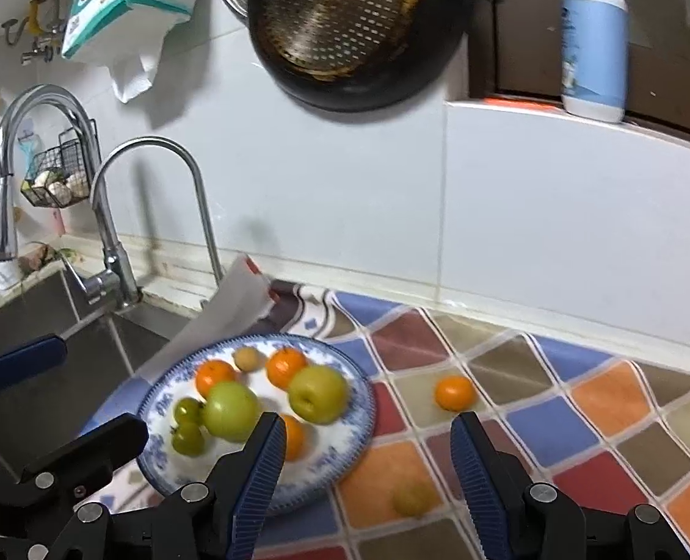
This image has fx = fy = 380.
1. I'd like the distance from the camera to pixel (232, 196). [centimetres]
47.5
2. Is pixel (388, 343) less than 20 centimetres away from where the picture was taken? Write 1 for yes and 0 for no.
0
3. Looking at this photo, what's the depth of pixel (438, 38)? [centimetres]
25.7
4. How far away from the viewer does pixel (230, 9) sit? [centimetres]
35.0
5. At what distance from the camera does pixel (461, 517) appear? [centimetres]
21.1
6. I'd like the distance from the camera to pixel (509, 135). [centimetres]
28.4
